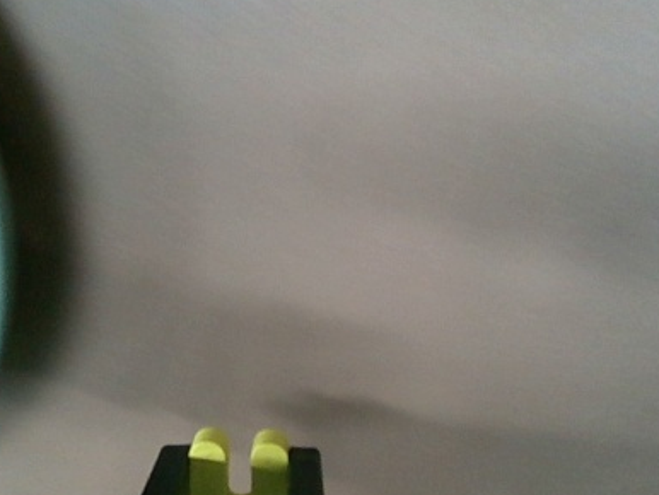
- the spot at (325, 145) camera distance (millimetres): 167
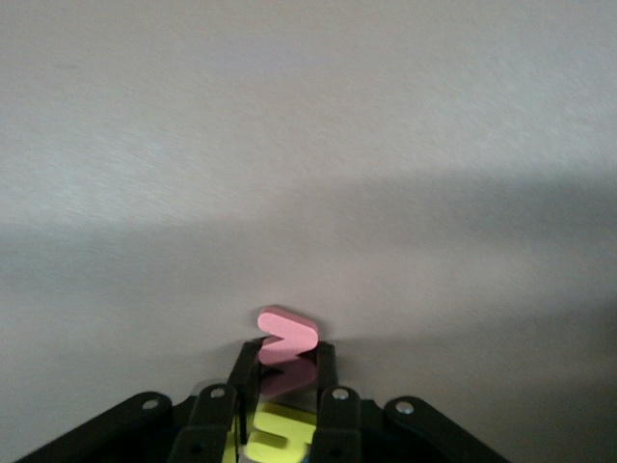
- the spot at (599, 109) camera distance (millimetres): 145
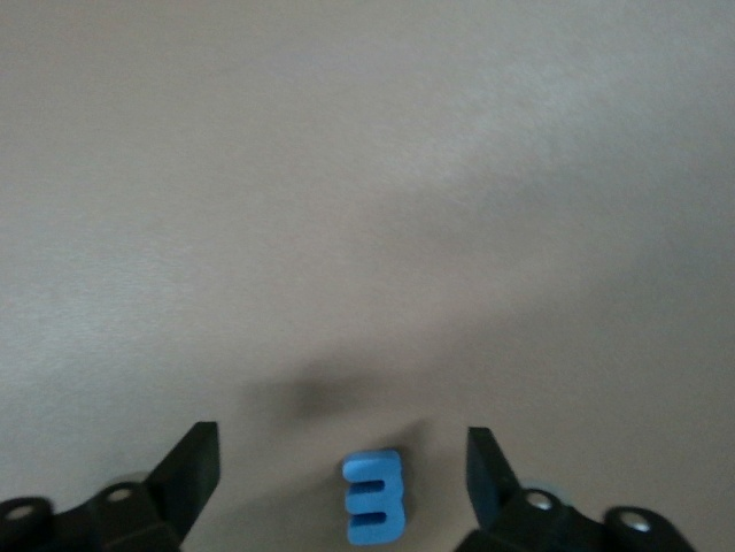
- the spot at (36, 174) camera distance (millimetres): 171
